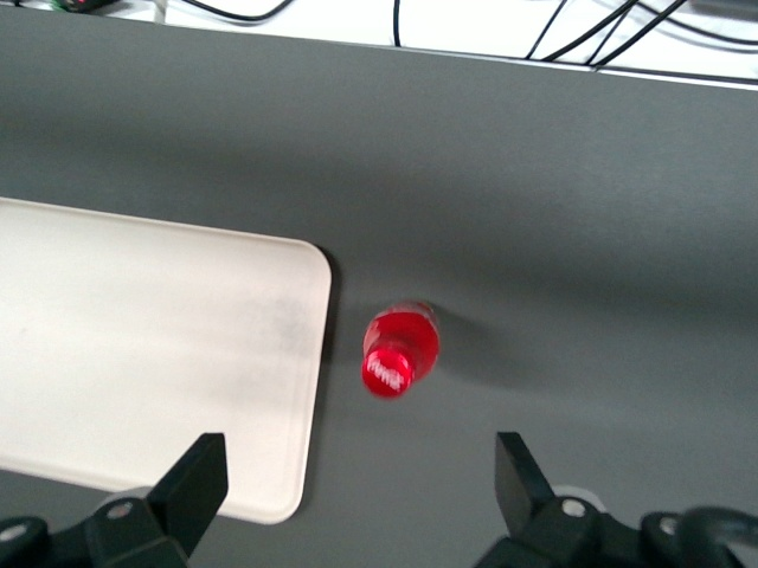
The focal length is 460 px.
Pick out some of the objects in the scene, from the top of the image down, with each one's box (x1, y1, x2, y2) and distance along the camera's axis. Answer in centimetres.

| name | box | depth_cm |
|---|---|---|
| white tray | [0, 199, 330, 523] | 43.2 |
| red bottle | [361, 302, 439, 398] | 24.9 |

